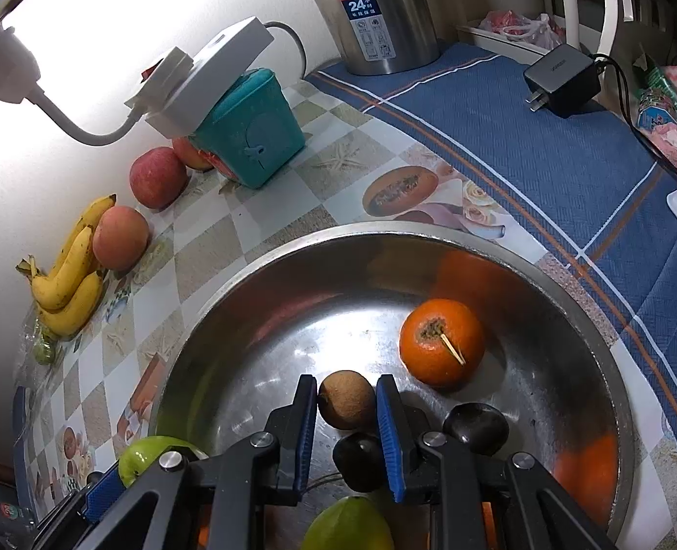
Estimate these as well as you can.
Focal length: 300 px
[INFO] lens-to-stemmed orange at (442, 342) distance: 103 mm.
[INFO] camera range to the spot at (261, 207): 231 mm.
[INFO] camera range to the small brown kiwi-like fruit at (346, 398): 110 mm.
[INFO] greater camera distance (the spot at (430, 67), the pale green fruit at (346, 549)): The spot at (430, 67).
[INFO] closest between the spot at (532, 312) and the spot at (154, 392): The spot at (532, 312).
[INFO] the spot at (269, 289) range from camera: 156 mm.
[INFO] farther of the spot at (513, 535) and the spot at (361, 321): The spot at (361, 321).
